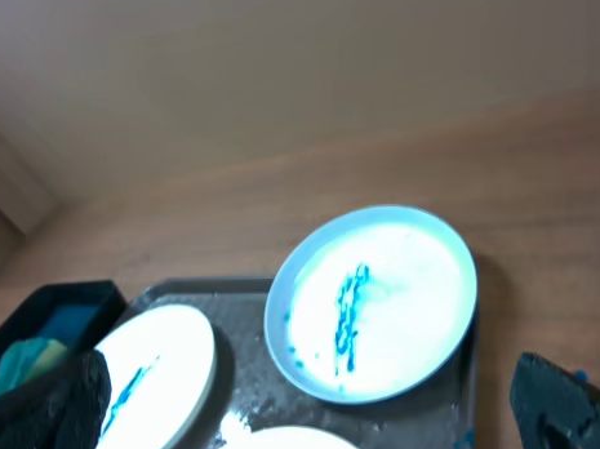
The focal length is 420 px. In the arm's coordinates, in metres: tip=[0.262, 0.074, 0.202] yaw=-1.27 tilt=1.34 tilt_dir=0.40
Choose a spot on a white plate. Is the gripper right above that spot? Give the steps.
White plate: at (387, 252)
Going straight down, the gripper lands: below the picture
Gap right in the picture ≈ -0.006 m
Gap up in the picture ≈ 0.231 m
Picture right, in the arm's axes = (cos(yaw), sin(yaw)) = (cos(-1.27), sin(-1.27)) = (0.296, -0.955)
Picture up, in the arm's axes = (-sin(yaw), cos(yaw)) = (0.955, 0.296)
Move = gap right × picture right + gap up × picture up = -0.006 × (0.296, -0.955) + 0.231 × (0.955, 0.296) = (0.219, 0.074) m
New position = tip + move = (0.262, 0.074) + (0.219, 0.074) = (0.481, 0.148) m
Length of the move = √(0.219² + 0.074²) = 0.231 m
Lined up (within 0.02 m)? 0.231 ≥ 0.02, so no
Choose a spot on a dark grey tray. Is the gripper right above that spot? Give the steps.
Dark grey tray: at (422, 419)
Going straight down, the gripper lands: below the picture
Gap right in the picture ≈ -0.006 m
Gap up in the picture ≈ 0.085 m
Picture right, in the arm's axes = (cos(yaw), sin(yaw)) = (cos(-1.27), sin(-1.27)) = (0.296, -0.955)
Picture up, in the arm's axes = (-sin(yaw), cos(yaw)) = (0.955, 0.296)
Move = gap right × picture right + gap up × picture up = -0.006 × (0.296, -0.955) + 0.085 × (0.955, 0.296) = (0.079, 0.031) m
New position = tip + move = (0.262, 0.074) + (0.079, 0.031) = (0.341, 0.105) m
Length of the move = √(0.079² + 0.031²) = 0.085 m
Lined up (within 0.02 m)? 0.085 ≥ 0.02, so no
